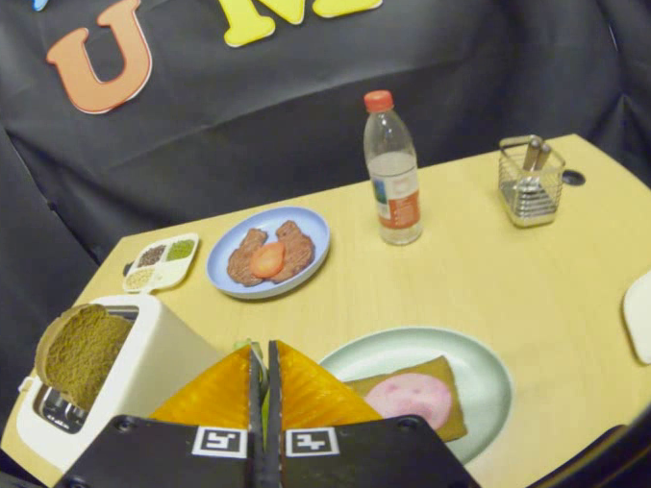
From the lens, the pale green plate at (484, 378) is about 24cm away.
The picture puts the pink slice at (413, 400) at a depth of 24cm.
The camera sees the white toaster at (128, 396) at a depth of 15cm.
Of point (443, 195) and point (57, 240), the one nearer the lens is point (443, 195).
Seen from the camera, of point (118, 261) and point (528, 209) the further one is point (118, 261).
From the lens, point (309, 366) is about 12cm away.
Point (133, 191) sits 72cm from the camera.
